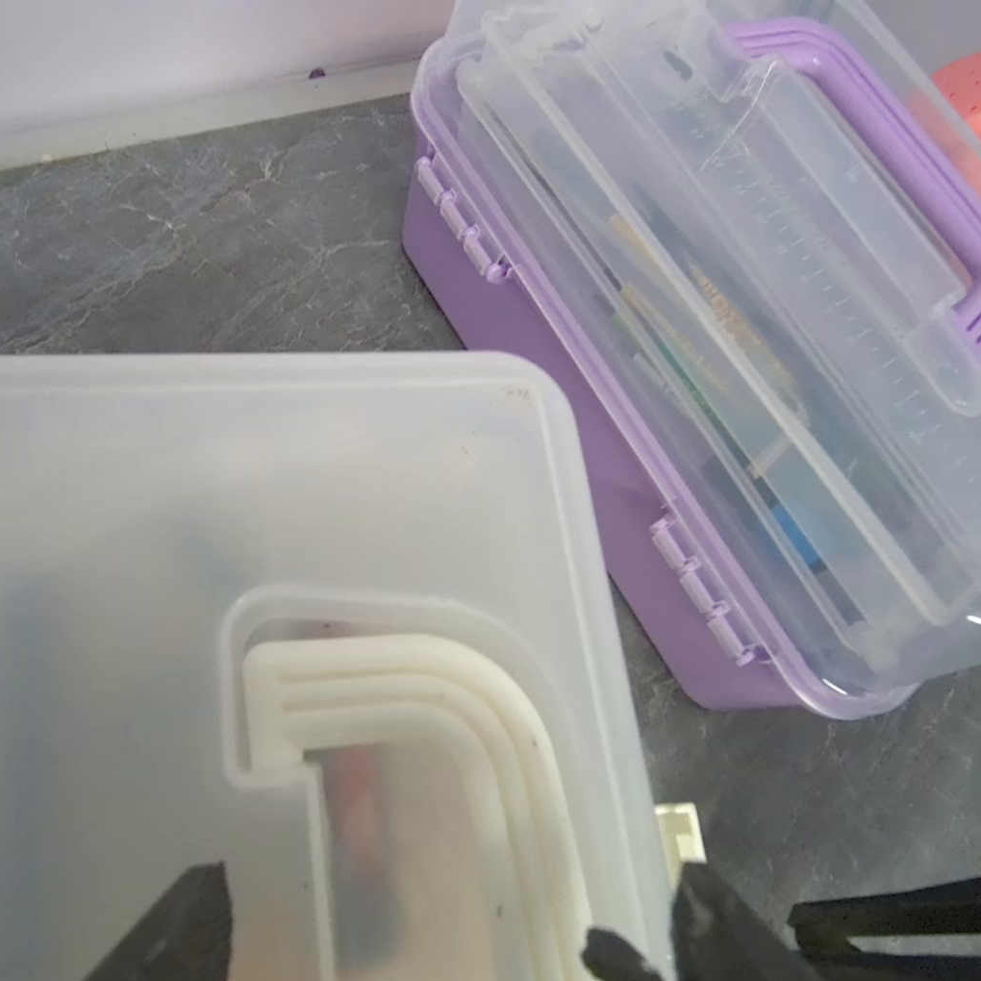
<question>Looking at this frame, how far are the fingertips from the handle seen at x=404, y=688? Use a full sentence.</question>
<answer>The straight-line distance between the gripper tips and the handle seen at x=404, y=688 is 1.4 inches.</answer>
